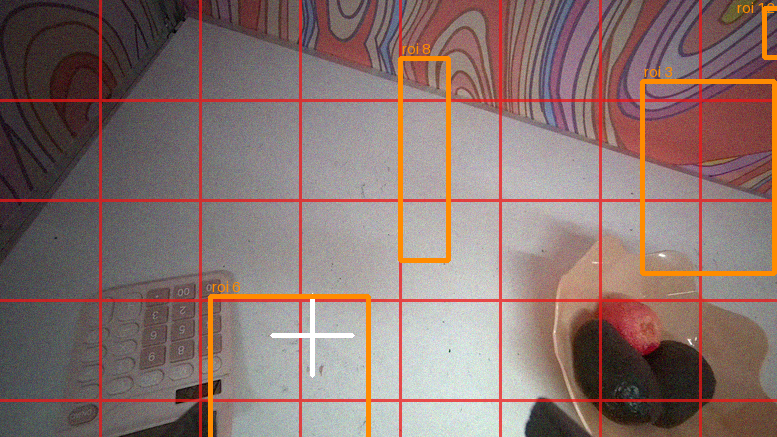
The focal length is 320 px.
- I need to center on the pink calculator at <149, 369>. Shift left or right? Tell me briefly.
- My answer: left.
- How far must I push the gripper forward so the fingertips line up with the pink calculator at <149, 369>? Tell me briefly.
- Still 5 inches.
